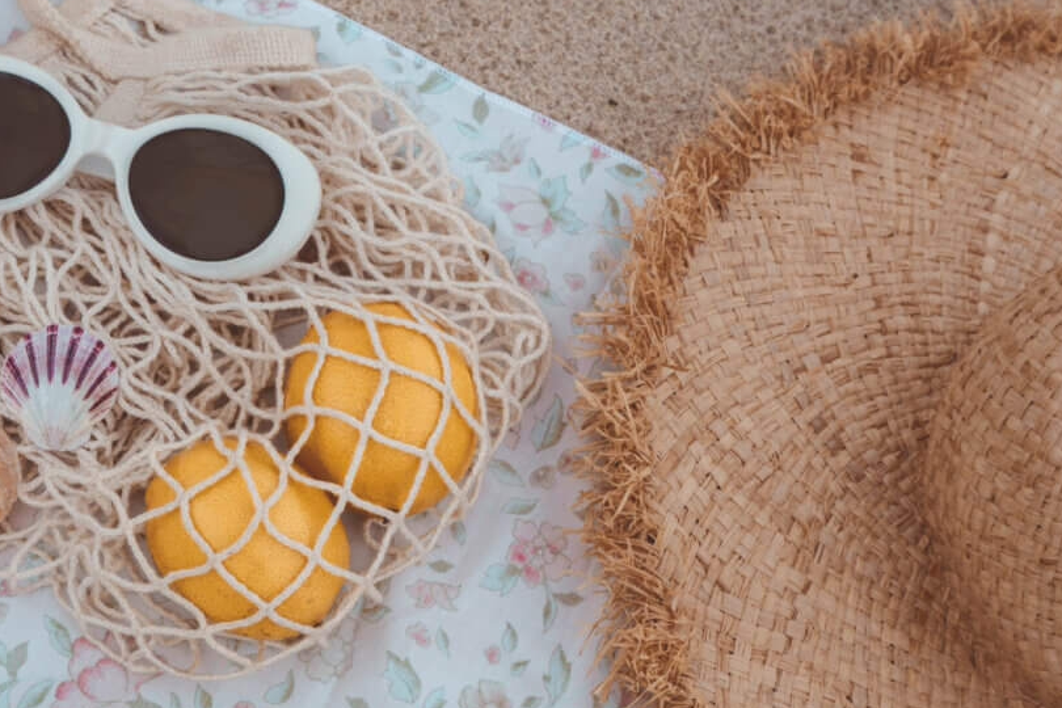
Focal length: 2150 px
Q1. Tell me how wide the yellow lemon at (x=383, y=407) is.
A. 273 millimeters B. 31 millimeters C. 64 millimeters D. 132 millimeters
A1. C. 64 millimeters

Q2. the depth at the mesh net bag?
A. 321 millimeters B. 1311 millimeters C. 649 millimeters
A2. C. 649 millimeters

